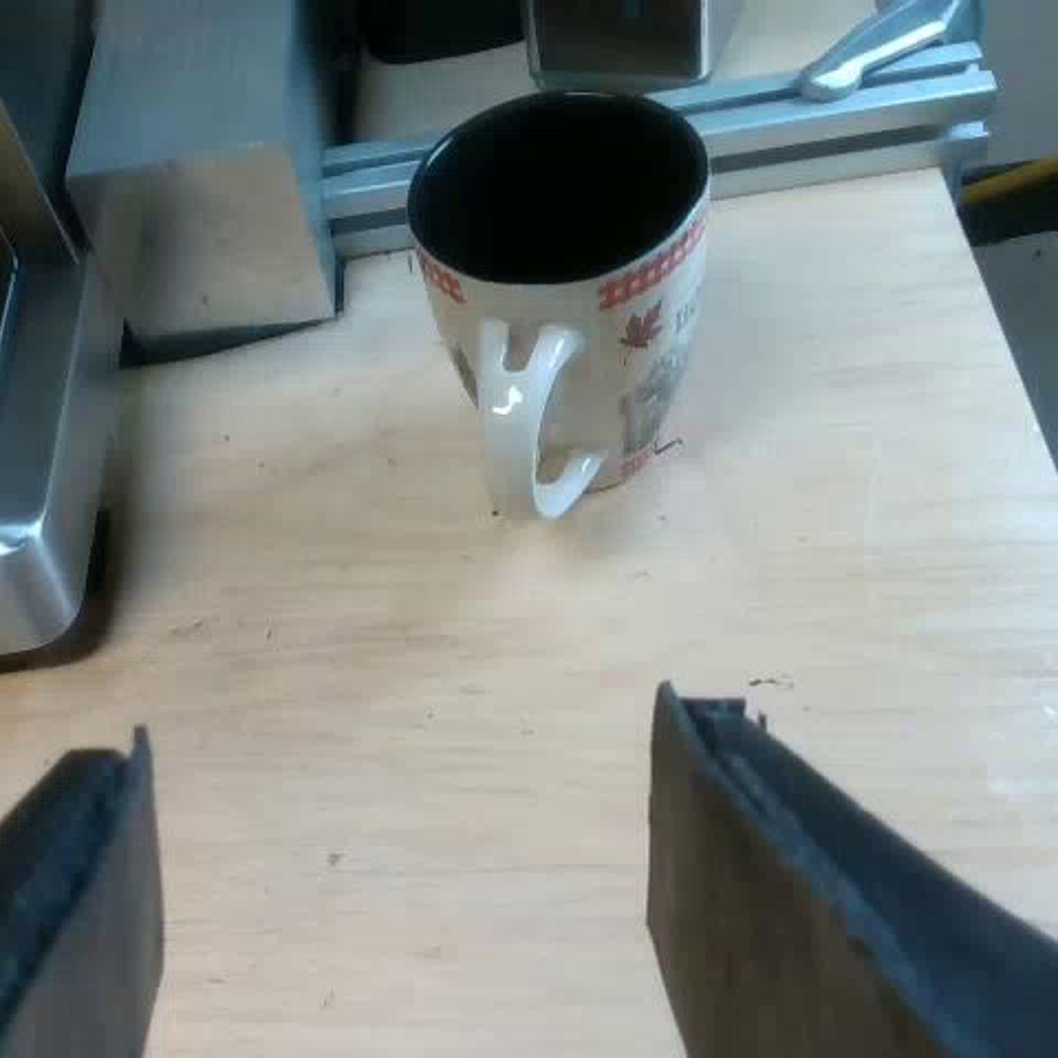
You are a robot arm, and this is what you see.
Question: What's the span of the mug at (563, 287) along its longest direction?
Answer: 12.2 cm.

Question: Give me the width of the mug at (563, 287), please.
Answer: 7.5 cm.

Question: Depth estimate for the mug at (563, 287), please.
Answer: 34.2 cm.

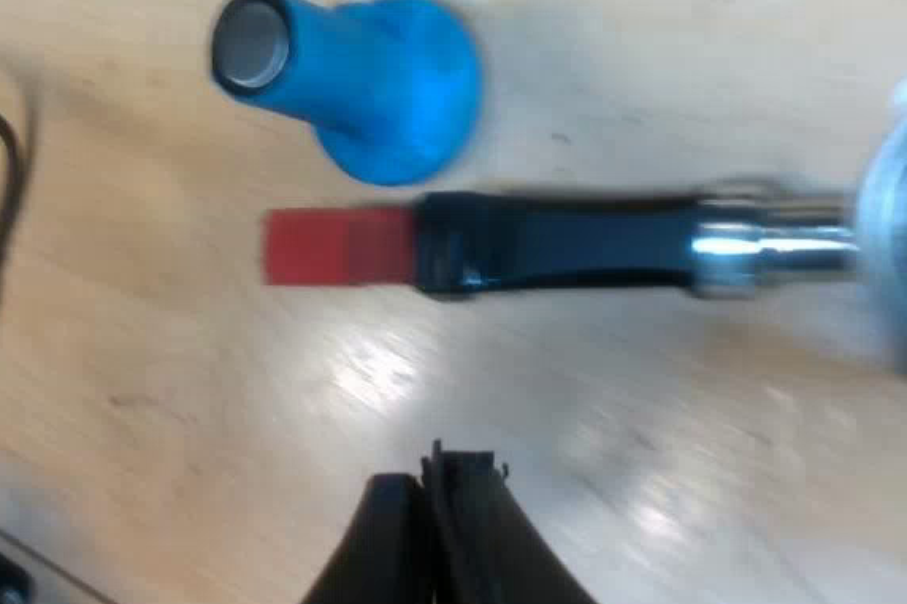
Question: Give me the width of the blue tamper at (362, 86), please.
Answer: 4.3 cm.

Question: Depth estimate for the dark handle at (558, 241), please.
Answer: 23.7 cm.

